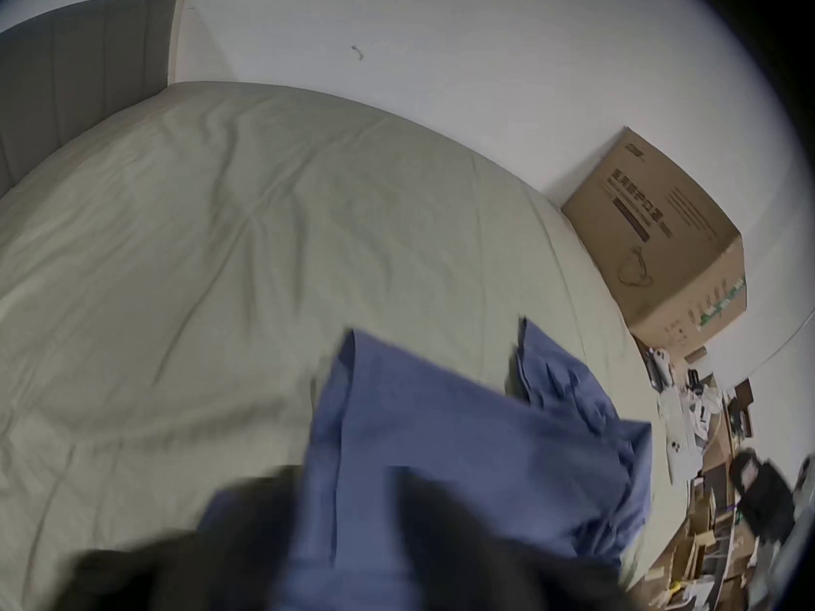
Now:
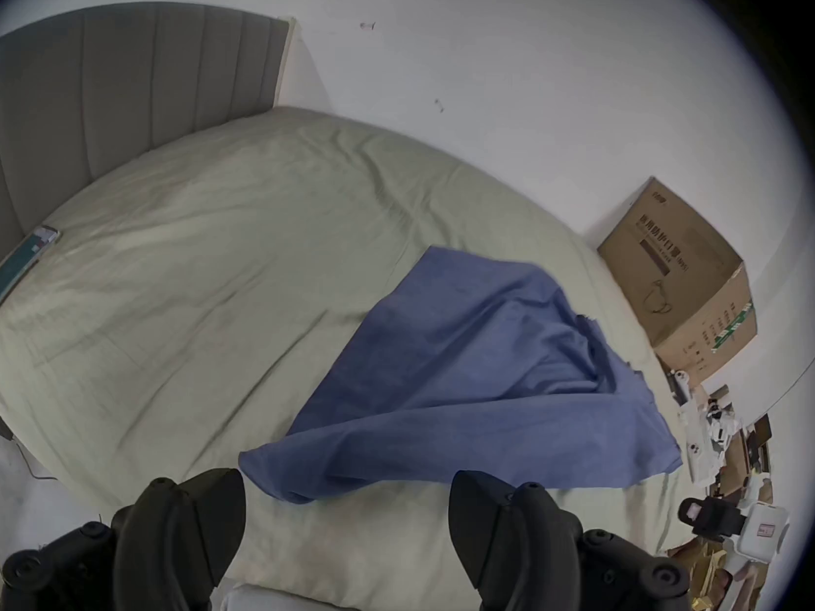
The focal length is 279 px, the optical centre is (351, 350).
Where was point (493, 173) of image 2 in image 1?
[430, 125]
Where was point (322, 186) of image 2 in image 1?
[140, 197]
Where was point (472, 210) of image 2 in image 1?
[375, 177]
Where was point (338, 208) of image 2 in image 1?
[139, 232]
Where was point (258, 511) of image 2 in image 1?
out of view
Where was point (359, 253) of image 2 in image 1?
[134, 313]
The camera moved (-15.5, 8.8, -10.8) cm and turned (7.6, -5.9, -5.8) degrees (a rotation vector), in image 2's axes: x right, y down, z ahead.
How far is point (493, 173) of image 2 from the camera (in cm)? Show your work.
Same point in image 1: (430, 125)
Lens distortion: too large to triangulate
Depth by eye ≈ 83.7 cm
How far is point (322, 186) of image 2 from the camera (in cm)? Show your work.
Same point in image 1: (140, 197)
Lens distortion: too large to triangulate
Depth by eye ≈ 37.9 cm
